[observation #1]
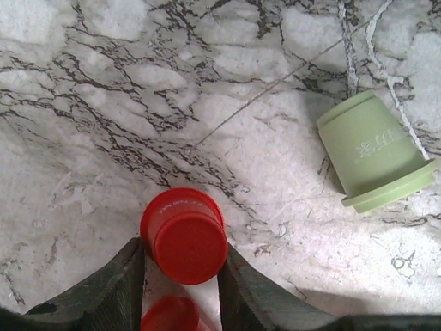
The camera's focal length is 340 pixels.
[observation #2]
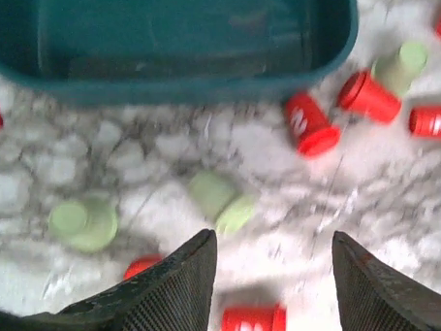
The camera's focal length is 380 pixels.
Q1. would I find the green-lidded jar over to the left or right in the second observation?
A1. left

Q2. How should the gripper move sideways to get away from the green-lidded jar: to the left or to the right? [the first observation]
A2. left

